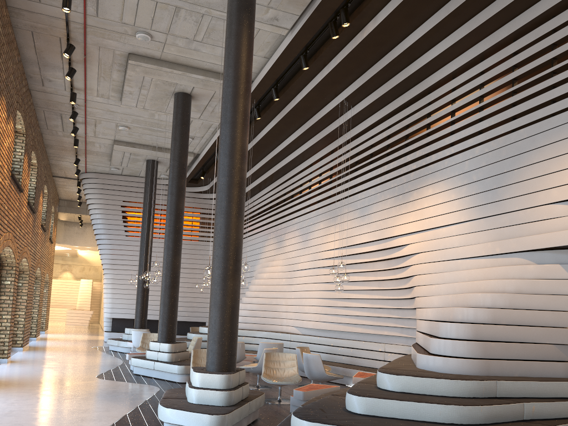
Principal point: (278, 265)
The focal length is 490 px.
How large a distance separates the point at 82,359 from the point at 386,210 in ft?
27.9

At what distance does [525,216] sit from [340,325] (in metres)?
5.45

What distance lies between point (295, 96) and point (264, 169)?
4.34 m

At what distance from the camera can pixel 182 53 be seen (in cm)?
909

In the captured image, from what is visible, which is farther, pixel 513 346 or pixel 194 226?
pixel 194 226

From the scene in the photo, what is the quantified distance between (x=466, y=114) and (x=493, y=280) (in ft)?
9.06

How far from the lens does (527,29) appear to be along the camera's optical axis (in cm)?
630

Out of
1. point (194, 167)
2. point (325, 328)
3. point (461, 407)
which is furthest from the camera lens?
point (194, 167)

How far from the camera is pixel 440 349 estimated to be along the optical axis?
17.4ft

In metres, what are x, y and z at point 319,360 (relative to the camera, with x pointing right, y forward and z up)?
(0.71, 8.41, -1.63)

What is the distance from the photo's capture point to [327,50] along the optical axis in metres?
8.37

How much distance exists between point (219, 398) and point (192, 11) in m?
6.02

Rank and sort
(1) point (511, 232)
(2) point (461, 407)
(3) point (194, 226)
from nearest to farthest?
(2) point (461, 407), (1) point (511, 232), (3) point (194, 226)

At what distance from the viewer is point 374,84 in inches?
345

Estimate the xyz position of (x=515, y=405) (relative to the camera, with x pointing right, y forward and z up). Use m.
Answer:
(2.20, 4.54, -1.29)

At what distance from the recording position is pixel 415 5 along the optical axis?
6.78m

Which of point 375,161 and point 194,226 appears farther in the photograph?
point 194,226

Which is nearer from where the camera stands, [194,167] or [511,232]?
[511,232]

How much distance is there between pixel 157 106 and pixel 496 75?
7370 mm

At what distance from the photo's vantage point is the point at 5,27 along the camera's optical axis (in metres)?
7.92

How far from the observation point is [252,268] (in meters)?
16.1

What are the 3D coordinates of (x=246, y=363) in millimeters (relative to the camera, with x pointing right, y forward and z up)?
(-763, 11547, -2293)

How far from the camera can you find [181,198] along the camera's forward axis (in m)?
10.3
